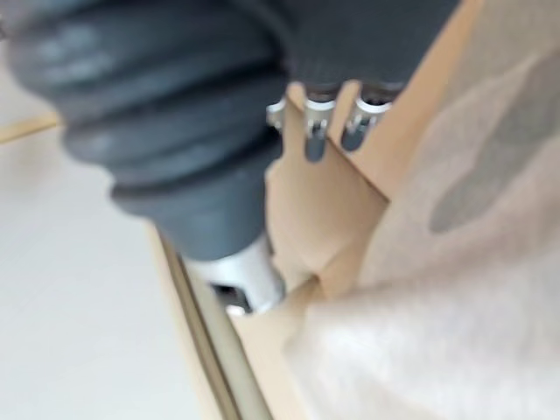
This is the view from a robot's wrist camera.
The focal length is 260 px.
Operator: which one is more distant the point at x=462, y=167 or the point at x=542, y=155
Robot: point at x=462, y=167
Operator: distance camera the point at x=271, y=160
Use centimeters.
Robot: 6.4
Operator: Let me check the distance from the point at x=237, y=282 to the point at x=482, y=395. Use centimeters.
Robot: 8.7
Operator: Is the gap between the camera and the point at x=489, y=14 smaller than 30 centimetres? (yes/no)
Robot: Yes
Operator: Which is at a greater distance from the camera, the point at x=495, y=101 or the point at x=482, y=395?
Robot: point at x=495, y=101
Operator: Checking: how far is the point at x=237, y=282 from my camera right now? Use centimeters.
Robot: 7.7
Operator: So how far is the point at x=489, y=14 from the point at x=495, y=101? Use centimeters.
Robot: 5.5
